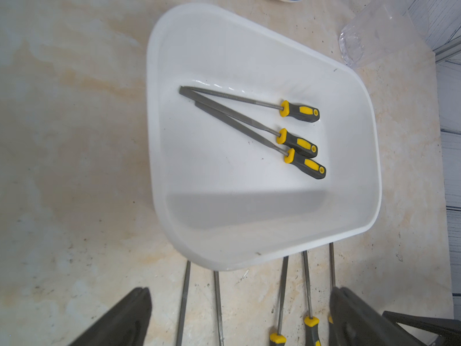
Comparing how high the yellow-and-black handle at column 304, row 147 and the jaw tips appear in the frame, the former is higher.
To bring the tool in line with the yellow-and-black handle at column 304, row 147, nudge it right.
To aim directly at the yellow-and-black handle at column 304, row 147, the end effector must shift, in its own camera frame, up.
